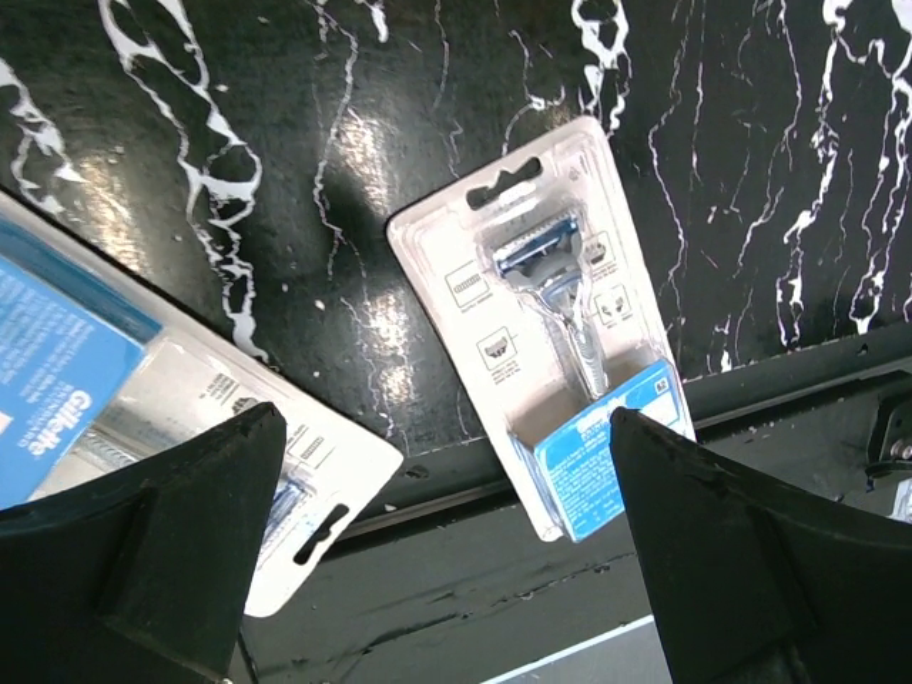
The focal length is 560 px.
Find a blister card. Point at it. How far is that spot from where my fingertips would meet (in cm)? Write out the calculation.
Where the fingertips would meet: pixel (450, 419), depth: about 14.9 cm
Blister card: pixel (520, 257), depth: about 23.2 cm
Forward = object depth - fingertip depth = 23.2 - 14.9 = 8.3 cm
Right of the fingertips: about 2.8 cm
Down from the fingertips: about -5.7 cm
Straight-line distance = sqrt(forward^2 + right^2 + down^2) = sqrt(8.3^2 + 2.8^2 + (-5.7)^2) = 10.5 cm
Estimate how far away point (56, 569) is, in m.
0.063
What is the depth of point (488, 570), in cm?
30.0
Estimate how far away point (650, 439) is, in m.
0.123
